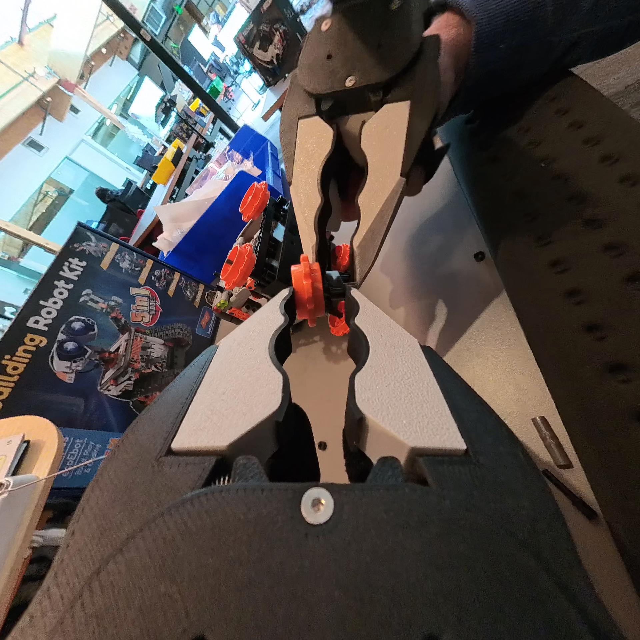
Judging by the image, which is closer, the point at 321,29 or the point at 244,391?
the point at 244,391

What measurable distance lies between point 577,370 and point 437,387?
4.54 inches

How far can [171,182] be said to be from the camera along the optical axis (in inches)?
84.96

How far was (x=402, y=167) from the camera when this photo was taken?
14.3 cm

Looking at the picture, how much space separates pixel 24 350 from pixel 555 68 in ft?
1.871

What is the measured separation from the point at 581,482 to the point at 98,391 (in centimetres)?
45.3

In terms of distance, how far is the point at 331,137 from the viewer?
6.25 inches

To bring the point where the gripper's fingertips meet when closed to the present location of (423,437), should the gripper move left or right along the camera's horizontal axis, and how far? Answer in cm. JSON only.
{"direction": "right", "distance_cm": 2.5}

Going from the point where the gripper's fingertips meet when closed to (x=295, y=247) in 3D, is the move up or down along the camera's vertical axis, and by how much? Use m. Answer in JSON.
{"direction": "up", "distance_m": 0.053}

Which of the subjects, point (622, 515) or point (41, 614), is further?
point (622, 515)

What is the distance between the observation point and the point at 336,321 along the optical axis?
0.274 m

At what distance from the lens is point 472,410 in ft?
0.234

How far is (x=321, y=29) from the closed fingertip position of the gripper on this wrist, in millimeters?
156

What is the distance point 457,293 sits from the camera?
0.217 metres

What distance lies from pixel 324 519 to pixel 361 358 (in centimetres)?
5.2

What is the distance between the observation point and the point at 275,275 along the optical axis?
227 millimetres

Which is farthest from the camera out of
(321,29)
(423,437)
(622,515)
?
(321,29)

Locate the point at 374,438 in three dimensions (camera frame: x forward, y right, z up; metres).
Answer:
(0.068, 0.014, -0.030)

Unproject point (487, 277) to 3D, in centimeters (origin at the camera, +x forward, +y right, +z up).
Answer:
(20.6, 12.8, 3.2)

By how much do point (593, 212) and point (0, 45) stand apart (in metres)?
7.888

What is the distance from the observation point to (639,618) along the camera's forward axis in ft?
0.361

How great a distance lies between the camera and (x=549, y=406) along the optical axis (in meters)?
0.154

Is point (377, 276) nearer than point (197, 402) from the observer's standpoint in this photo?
No

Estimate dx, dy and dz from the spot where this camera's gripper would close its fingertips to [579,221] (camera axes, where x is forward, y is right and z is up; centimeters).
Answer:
(1.1, 15.7, 4.4)

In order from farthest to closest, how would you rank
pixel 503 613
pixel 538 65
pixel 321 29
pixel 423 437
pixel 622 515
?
pixel 538 65, pixel 321 29, pixel 622 515, pixel 423 437, pixel 503 613

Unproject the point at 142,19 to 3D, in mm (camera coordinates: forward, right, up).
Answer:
(4282, -2825, 4792)

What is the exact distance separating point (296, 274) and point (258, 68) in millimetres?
1927
